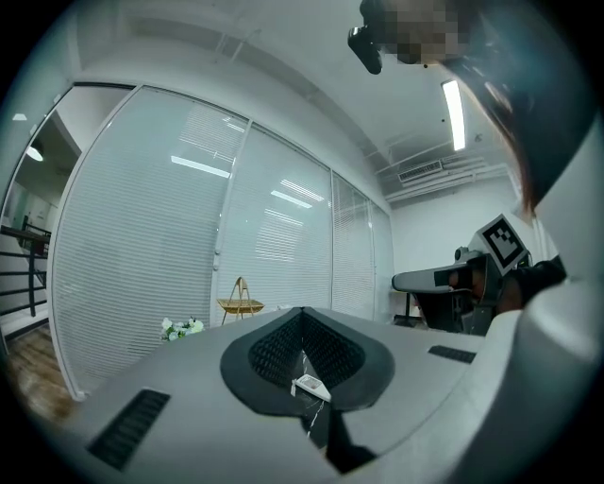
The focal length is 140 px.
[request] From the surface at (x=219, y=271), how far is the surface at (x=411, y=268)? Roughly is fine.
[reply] about 3.3 metres
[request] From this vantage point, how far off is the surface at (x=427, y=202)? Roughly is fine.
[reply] about 2.5 metres
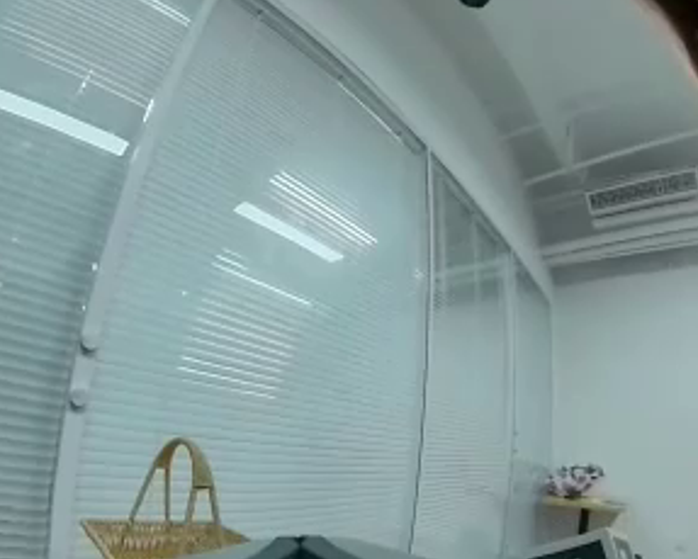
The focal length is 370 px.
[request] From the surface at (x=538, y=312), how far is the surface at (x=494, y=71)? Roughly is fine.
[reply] about 1.8 metres
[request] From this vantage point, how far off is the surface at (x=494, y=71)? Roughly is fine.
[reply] about 2.5 metres
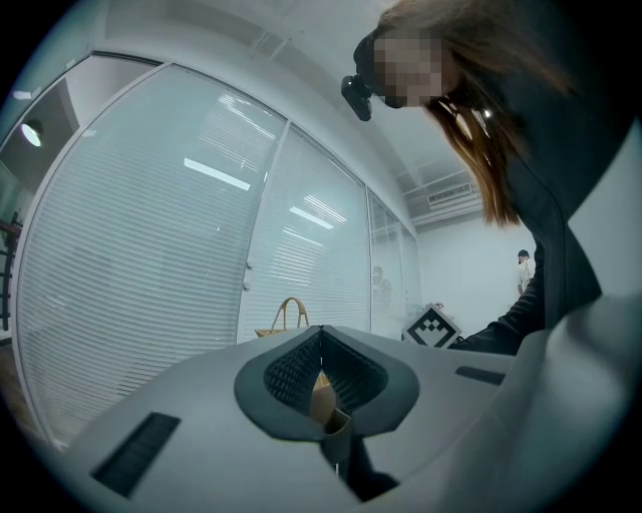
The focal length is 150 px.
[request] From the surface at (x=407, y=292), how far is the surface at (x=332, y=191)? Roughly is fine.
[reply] about 1.9 metres
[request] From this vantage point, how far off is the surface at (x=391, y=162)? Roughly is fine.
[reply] about 2.5 metres
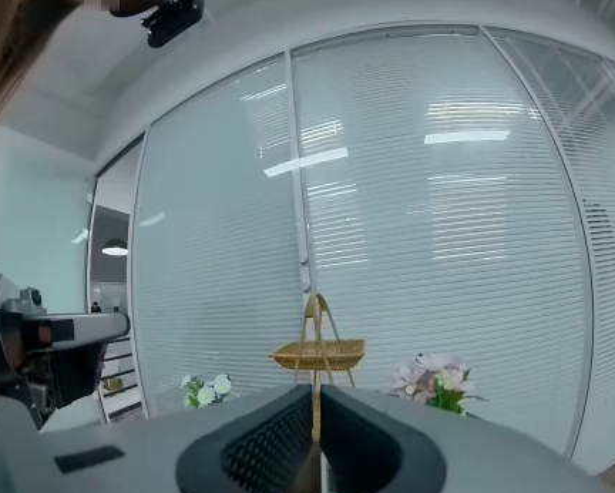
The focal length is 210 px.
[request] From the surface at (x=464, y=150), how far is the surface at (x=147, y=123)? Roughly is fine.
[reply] about 2.0 metres
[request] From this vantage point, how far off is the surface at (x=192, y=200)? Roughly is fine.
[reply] about 1.0 metres
